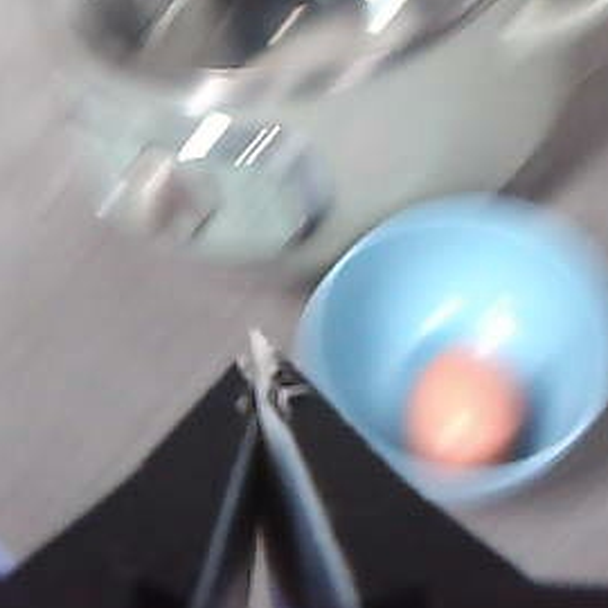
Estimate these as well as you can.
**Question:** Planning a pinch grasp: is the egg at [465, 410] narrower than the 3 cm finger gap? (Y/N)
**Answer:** N.

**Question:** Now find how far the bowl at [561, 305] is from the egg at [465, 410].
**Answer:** 6.5 cm.

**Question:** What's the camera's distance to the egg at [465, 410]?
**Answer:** 39.3 cm.

